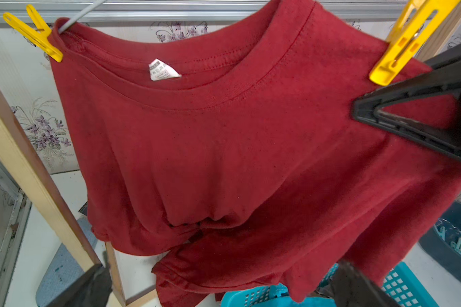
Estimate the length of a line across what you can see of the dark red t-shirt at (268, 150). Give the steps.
True size ≈ 29.5 cm
Edges: (246, 17), (293, 300)
Size in the image = √((293 - 246)² + (300 - 17)²) = 287 px
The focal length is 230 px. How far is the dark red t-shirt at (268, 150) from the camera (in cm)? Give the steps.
Depth = focal length · true size / size in the image = 230 · 29.5 / 287 = 23.6 cm
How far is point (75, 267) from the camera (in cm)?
43.9
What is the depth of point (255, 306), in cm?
38.0
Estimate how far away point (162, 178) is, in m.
0.27
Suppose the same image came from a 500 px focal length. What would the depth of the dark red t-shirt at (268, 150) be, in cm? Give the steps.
Depth = focal length · true size / size in the image = 500 · 29.5 / 287 = 51.4 cm
